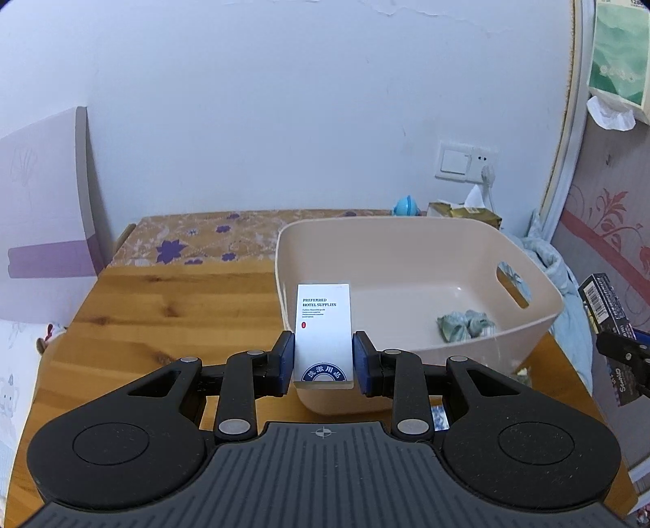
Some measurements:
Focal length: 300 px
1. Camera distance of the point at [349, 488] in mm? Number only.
44
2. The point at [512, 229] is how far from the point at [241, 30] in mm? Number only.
838
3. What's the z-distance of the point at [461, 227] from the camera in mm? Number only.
393
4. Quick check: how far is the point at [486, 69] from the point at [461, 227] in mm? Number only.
428
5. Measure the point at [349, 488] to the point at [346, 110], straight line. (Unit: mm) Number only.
609
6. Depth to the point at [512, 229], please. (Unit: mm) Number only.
753
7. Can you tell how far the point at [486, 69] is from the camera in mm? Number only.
495
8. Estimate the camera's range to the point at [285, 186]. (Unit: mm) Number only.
623
